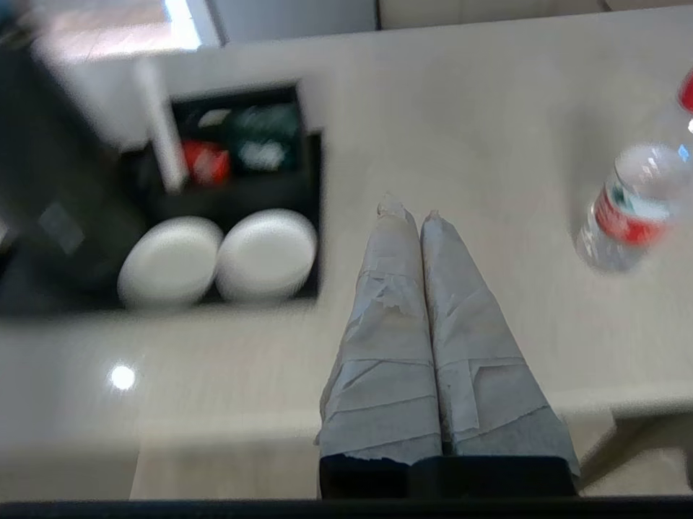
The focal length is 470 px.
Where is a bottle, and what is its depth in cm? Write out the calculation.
Location: (634, 207)
Edges: (626, 148), (688, 182)
Apparent size = √((688 - 626)² + (182 - 148)²) = 71 px
Real size ≈ 5.3 cm
Distance from the camera = focal length · real size / apparent size = 470 · 5.3 / 71 = 35.1 cm
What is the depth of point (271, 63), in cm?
69.5
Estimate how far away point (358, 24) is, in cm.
179.3
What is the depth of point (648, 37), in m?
0.69
